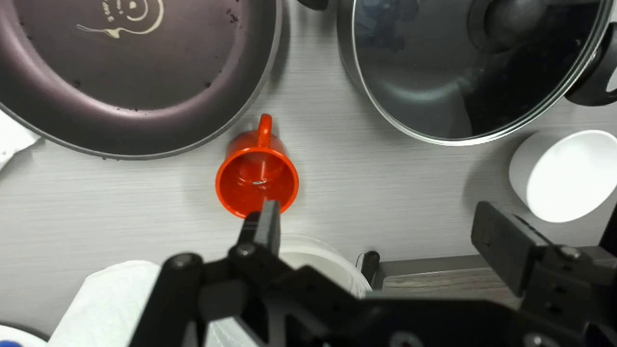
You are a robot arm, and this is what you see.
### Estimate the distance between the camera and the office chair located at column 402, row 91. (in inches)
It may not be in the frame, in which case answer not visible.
not visible

### Depth estimate for the spot at column 482, row 131, please. (in inches)
Somewhere near 15.0 inches.

### Depth of the spot at column 464, row 184 from the viewer, in inches?
Maybe 20.3 inches.

### How much distance lies between the white vessel located at column 571, row 178 and the spot at column 132, row 268, point to point, in inches? It may not be in the frame, in which case answer not visible.
They're about 24.3 inches apart.

